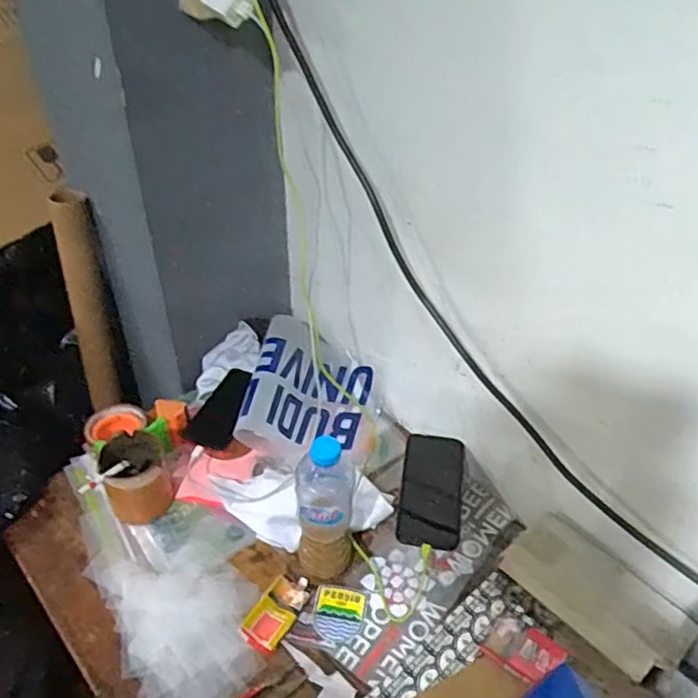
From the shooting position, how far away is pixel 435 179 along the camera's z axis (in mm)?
765

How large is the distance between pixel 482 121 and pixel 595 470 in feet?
1.316

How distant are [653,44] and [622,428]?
1.203 feet

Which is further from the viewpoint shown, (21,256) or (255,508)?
(21,256)

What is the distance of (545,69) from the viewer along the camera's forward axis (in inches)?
23.94

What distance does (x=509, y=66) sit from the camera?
64.0cm

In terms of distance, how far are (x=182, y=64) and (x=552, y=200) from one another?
517 mm

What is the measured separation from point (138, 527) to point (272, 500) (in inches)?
7.37

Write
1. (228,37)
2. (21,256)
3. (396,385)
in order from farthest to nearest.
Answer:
(21,256), (396,385), (228,37)

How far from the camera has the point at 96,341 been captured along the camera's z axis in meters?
1.263

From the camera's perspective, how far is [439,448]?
907 millimetres

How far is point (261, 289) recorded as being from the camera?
109.8 cm

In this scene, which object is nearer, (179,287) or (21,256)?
(179,287)

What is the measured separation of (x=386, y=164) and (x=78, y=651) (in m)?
0.684

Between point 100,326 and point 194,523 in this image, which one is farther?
point 100,326

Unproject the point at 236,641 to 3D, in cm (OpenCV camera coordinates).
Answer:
(-12.9, 33.5, 74.6)

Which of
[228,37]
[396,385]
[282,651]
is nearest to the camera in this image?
[282,651]

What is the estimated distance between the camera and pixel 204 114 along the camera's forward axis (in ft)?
2.950

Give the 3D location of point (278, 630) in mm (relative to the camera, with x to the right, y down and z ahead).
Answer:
(-82, 327, 758)

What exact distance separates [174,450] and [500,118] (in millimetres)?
622

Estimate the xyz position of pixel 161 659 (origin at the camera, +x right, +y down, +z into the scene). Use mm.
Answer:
(-210, 348, 732)

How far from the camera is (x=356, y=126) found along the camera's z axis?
2.647 feet

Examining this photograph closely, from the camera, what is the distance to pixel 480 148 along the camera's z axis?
700 millimetres
